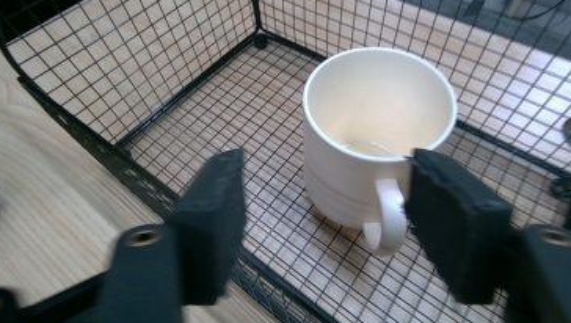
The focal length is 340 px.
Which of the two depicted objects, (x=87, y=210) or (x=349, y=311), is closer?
(x=349, y=311)

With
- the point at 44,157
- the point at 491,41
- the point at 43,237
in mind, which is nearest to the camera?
the point at 43,237

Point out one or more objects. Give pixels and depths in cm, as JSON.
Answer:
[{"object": "mug", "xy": [375, 134], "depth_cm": 24.5}]

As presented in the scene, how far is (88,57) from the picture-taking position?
1.219 ft

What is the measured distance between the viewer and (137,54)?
14.18 inches

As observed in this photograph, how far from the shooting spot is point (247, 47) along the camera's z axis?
1.165 ft

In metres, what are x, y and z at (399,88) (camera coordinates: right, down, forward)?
(0.073, -0.047, 0.214)

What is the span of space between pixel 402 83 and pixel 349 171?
7.9cm

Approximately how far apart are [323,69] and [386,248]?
0.106 metres

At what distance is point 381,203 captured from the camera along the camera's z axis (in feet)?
0.532

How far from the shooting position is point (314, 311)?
12.1 cm

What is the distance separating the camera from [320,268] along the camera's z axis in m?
0.228

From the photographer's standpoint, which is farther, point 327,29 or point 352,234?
point 327,29

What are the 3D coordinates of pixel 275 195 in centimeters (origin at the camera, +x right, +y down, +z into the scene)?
(-0.7, 2.5, 26.0)

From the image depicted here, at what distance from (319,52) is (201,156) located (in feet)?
0.531

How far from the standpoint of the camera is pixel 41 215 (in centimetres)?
27.2

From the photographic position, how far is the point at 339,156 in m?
0.167

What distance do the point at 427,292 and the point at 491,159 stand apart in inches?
4.80
